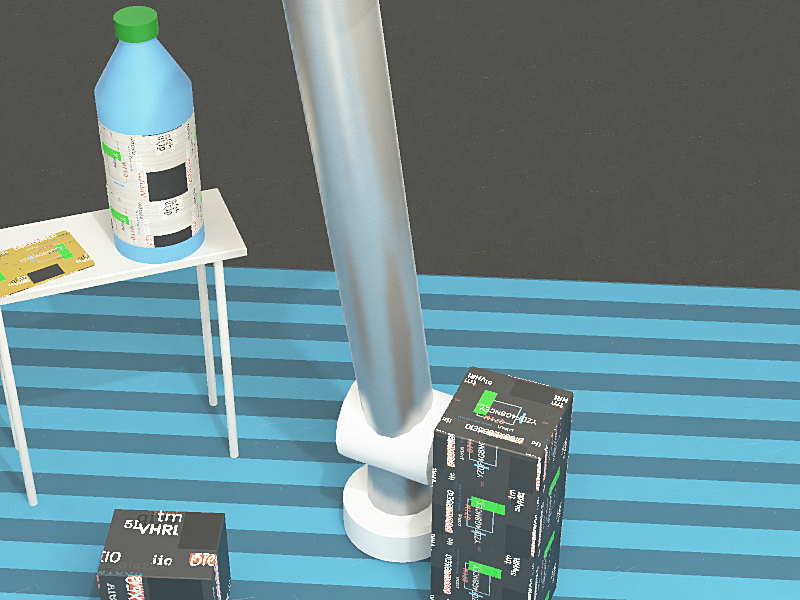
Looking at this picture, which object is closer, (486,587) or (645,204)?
(486,587)

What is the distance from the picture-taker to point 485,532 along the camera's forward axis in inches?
43.45

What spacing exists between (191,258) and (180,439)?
219 millimetres

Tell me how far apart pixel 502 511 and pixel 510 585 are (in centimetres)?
7.1

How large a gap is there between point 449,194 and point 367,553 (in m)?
2.05

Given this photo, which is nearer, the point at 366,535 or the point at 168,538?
the point at 168,538

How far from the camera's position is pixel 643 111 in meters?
3.51

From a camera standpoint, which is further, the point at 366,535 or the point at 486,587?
the point at 366,535

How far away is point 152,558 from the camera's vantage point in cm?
113.5

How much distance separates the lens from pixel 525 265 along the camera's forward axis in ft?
10.01

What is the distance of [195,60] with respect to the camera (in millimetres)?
3690

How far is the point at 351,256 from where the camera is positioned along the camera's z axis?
1028mm

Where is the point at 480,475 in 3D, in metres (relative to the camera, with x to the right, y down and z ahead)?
(0.054, 0.119, 1.073)

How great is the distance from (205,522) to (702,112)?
254.4 centimetres

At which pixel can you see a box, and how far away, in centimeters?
[165, 556], 113.7 centimeters

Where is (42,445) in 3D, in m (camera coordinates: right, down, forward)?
(-0.302, 0.123, 1.343)

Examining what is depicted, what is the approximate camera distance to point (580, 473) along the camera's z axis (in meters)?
1.32

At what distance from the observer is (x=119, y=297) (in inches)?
59.35
